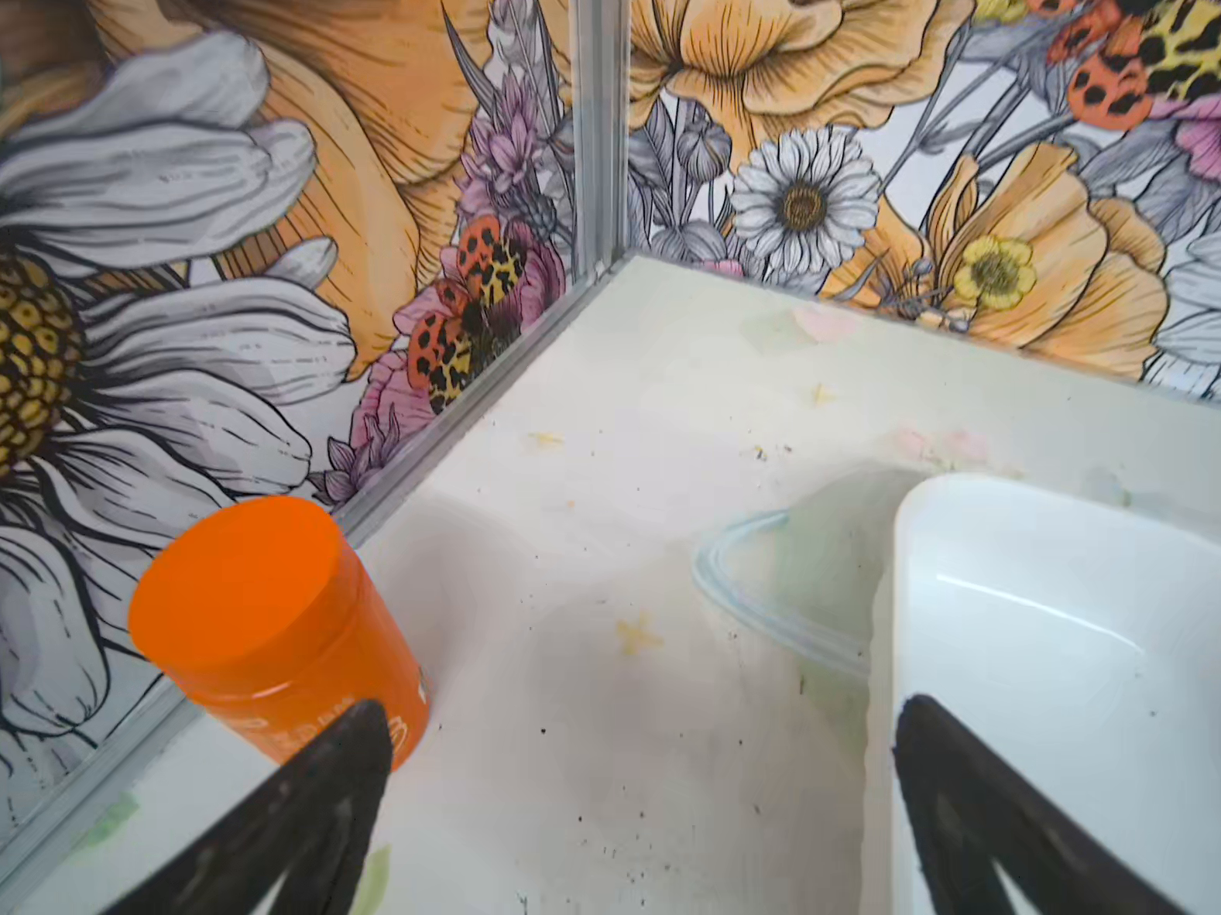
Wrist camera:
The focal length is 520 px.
**Question:** The length of the orange bottle is what? I need it in millimeters.
**Answer:** 112

**Question:** How far does the white tray lie from the point of view of this shot? I need it in millimeters.
**Answer:** 244

